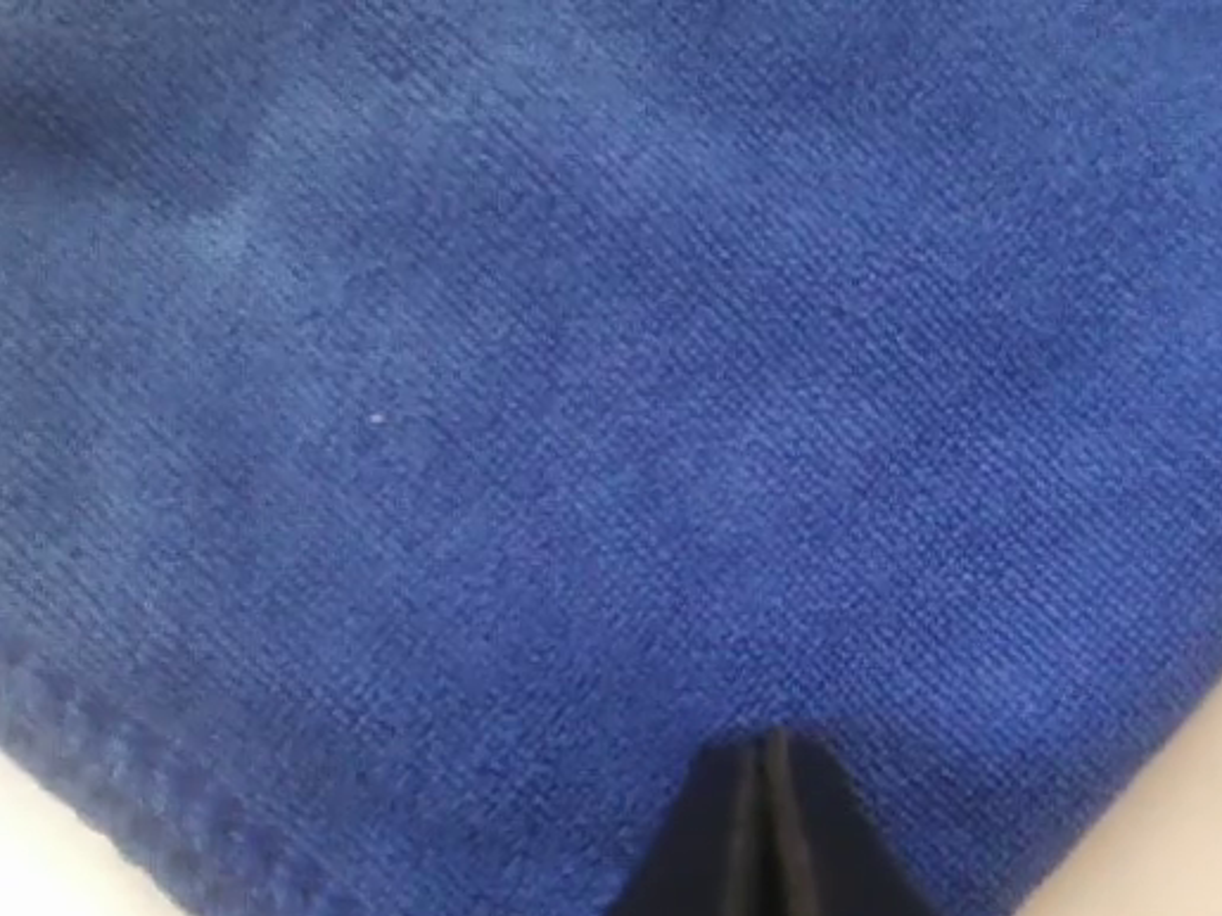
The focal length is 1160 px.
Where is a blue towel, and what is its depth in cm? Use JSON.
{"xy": [525, 397], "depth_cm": 12.1}
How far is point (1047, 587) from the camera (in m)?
0.122
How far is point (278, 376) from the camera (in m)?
0.119
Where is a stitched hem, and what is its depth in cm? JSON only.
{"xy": [224, 864], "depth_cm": 11.5}
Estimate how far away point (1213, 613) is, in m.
0.124
